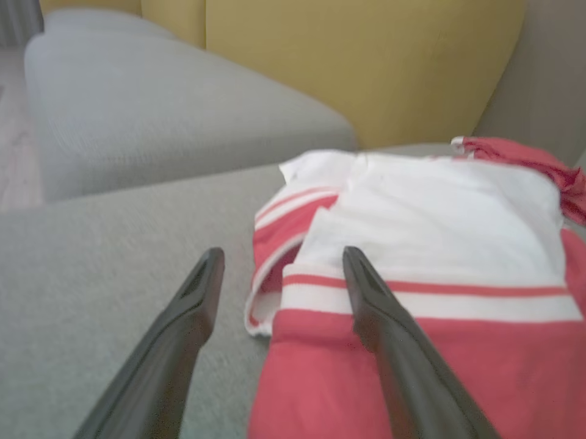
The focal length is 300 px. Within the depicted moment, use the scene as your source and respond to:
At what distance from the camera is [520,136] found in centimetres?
70.5

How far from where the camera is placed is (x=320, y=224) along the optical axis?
12.1cm

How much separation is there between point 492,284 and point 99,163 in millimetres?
415

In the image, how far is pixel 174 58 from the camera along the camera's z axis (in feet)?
2.437

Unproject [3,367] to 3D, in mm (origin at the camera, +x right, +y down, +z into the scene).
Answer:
(-115, 59, 106)

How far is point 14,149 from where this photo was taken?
98.2 centimetres

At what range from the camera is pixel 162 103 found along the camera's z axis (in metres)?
0.468

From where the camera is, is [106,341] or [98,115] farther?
[98,115]

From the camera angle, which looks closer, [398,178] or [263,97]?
[398,178]

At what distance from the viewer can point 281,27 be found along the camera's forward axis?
33.55 inches

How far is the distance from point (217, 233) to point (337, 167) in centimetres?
9.4

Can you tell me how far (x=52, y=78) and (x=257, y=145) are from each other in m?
0.449

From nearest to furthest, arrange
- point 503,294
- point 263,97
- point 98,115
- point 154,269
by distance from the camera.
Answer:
point 503,294 → point 154,269 → point 98,115 → point 263,97

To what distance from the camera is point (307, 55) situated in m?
0.784

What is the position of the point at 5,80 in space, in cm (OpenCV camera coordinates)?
(-161.8, -78.9, 157.2)

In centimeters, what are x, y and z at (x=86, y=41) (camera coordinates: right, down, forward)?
(-57.0, -49.3, 79.7)

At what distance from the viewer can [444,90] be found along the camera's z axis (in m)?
0.603

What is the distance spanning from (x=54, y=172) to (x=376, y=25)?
2.066 ft

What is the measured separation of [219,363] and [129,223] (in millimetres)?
126

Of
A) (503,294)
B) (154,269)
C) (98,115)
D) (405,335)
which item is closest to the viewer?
(405,335)

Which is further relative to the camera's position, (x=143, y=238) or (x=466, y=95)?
(x=466, y=95)

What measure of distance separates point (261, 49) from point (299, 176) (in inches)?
35.54

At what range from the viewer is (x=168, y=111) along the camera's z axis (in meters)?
0.450
